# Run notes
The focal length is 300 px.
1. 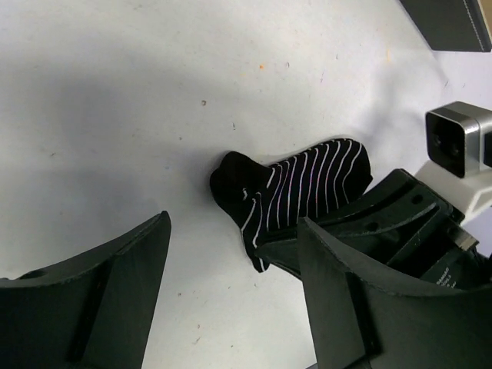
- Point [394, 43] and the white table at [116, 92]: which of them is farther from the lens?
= point [394, 43]
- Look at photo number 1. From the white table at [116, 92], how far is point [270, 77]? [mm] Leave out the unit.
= 92
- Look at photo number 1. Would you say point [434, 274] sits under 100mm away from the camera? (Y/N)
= N
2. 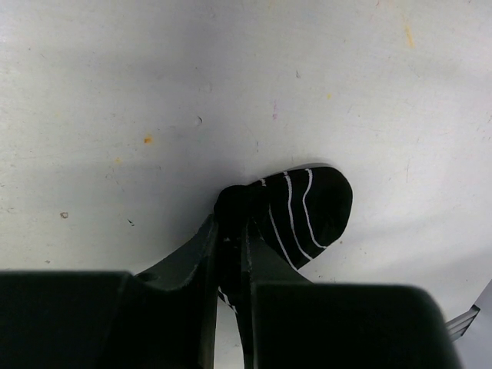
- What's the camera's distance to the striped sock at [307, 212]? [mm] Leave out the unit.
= 167
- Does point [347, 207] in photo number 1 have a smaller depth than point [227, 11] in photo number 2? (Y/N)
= N
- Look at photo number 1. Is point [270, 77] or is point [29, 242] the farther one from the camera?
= point [270, 77]
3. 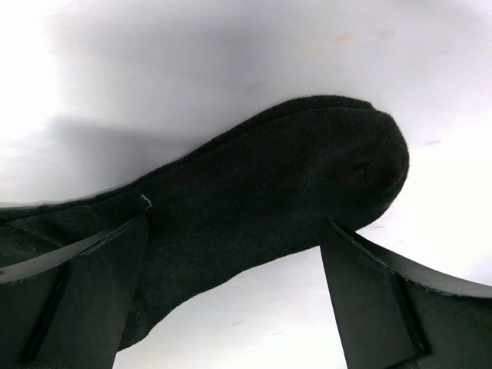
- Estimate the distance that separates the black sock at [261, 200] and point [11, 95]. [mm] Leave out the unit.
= 114
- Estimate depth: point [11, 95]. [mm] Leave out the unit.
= 107
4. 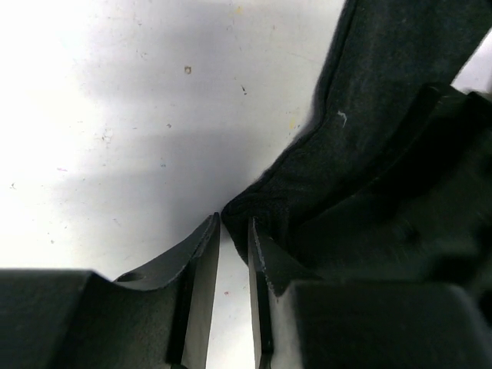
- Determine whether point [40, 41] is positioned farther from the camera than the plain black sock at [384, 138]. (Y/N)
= N
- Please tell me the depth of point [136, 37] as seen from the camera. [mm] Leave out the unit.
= 104
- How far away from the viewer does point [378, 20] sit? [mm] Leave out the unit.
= 135
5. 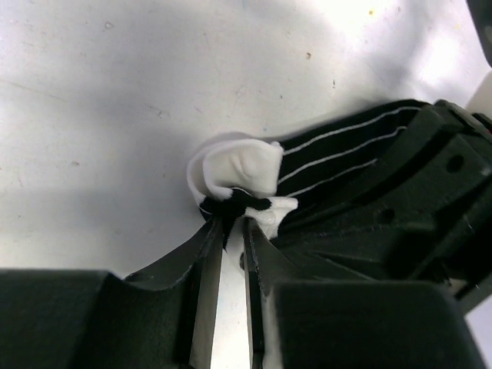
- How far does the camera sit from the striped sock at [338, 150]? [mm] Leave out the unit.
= 176
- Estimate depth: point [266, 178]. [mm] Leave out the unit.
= 155
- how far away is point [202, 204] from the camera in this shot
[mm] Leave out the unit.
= 142
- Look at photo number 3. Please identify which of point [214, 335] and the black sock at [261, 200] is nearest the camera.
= black sock at [261, 200]
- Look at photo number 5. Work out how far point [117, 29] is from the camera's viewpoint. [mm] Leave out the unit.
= 97
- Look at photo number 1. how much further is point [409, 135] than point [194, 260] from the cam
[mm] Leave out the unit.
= 138
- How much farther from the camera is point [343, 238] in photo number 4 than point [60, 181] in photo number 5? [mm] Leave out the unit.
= 43
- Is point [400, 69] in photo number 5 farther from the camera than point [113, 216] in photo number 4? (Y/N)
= Y
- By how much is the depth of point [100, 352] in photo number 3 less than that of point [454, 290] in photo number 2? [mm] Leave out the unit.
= 319
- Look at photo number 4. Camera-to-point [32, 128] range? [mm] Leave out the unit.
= 102
